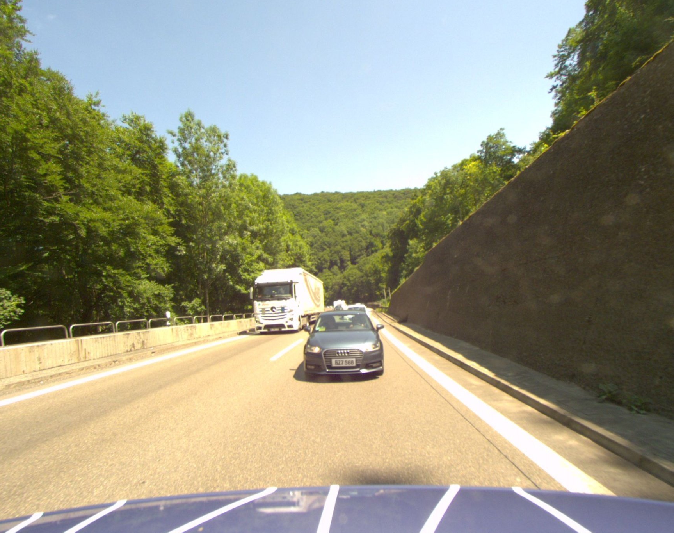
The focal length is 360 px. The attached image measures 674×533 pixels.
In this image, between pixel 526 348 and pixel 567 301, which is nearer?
pixel 567 301

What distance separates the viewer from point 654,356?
13.3ft

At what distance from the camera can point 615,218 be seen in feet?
18.3

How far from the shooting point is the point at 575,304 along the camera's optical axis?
5.85 meters

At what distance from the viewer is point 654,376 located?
4043 mm

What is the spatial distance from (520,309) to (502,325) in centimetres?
78

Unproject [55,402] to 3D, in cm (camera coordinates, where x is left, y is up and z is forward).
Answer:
(545, -264, 660)

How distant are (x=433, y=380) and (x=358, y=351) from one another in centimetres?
174

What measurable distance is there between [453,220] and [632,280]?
2322 inches

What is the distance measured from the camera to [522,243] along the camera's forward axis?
8684 mm

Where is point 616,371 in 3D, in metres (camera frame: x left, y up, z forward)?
(-3.70, -1.39, 4.58)

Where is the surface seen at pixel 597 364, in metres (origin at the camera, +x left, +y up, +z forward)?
(-3.69, -1.39, 4.91)

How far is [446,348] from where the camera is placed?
1099 centimetres

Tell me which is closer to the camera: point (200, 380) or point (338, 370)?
point (338, 370)

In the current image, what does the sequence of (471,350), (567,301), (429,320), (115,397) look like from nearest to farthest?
(567,301) < (115,397) < (471,350) < (429,320)

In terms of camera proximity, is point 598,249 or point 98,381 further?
point 98,381

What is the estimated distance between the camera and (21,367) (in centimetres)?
819

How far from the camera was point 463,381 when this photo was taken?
7.17 meters

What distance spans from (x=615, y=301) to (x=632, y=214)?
129 centimetres

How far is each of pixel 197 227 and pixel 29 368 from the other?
21.2m

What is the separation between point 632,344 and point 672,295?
74cm

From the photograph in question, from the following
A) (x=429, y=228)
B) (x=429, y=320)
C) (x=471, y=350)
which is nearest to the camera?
(x=471, y=350)

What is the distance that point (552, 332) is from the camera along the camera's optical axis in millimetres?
6281
